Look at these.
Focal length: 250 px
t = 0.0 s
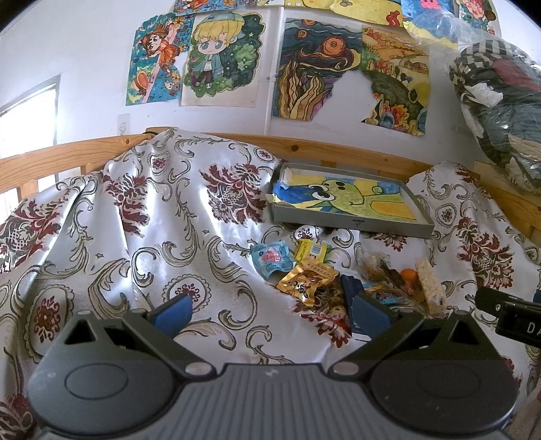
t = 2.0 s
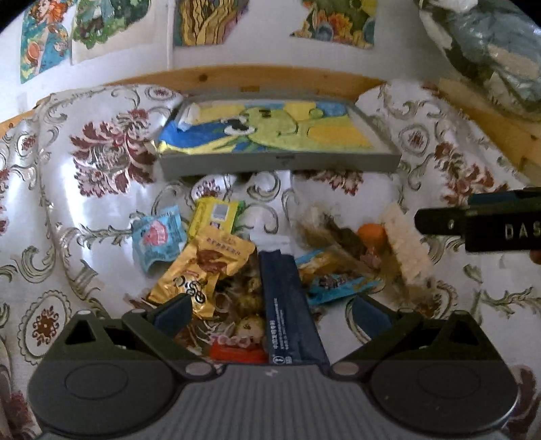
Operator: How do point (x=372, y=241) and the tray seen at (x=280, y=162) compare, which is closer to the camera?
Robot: point (x=372, y=241)
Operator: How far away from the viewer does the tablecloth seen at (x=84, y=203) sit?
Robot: 10 inches
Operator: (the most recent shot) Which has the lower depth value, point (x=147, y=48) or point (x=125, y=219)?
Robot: point (x=125, y=219)
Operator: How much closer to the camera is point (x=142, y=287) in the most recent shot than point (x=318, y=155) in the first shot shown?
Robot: 20 inches
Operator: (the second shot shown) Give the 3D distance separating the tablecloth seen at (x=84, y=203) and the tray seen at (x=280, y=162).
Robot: 10 inches
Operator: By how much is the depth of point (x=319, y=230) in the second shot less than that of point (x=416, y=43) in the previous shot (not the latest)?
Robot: 12 inches
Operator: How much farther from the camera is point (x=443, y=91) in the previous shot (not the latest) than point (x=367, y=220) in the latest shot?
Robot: 12 inches
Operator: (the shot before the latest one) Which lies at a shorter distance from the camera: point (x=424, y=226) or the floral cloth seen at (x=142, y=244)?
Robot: the floral cloth seen at (x=142, y=244)
